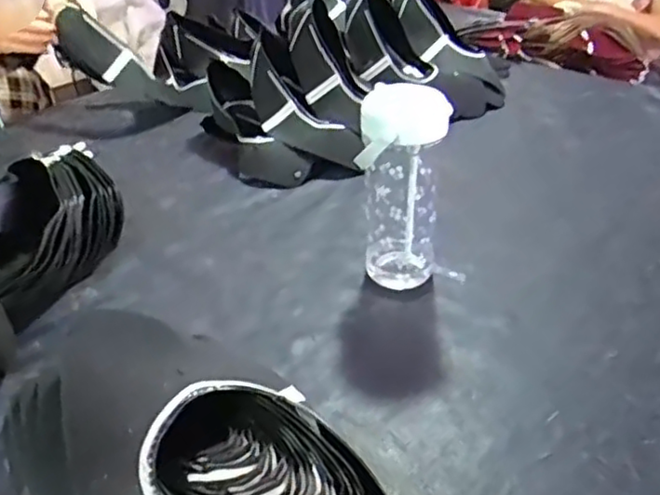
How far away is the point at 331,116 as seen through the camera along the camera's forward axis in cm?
105.9

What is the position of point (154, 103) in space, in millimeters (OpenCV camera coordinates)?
(-308, -252, 1188)

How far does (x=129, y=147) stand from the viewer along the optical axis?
1128 millimetres

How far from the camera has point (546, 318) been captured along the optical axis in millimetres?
697

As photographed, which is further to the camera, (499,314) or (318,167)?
(318,167)

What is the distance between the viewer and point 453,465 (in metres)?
0.548

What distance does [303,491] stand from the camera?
1.481 ft

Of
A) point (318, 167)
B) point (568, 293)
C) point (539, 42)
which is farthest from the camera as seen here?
point (539, 42)

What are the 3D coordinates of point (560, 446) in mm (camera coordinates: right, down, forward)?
(194, 167, 569)

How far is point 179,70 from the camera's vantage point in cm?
131.9

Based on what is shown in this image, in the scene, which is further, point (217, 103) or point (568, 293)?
point (217, 103)

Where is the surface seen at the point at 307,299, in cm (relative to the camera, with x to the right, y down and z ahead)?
(-2.5, 5.7, 74.6)

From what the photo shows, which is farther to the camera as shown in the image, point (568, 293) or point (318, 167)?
point (318, 167)

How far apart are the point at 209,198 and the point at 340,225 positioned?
19.5cm

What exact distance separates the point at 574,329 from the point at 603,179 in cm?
39.6

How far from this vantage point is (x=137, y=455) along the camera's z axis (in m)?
0.447

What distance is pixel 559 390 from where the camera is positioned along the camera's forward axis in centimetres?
61.3

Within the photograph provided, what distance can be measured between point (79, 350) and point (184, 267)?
1.098 ft

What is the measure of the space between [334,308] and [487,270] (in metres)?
0.190

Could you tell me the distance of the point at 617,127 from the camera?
3.625ft

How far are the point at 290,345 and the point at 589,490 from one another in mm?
297

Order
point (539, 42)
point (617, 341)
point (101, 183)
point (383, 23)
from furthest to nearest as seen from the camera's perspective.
point (539, 42) > point (383, 23) > point (101, 183) > point (617, 341)

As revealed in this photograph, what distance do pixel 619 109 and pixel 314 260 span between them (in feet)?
2.195
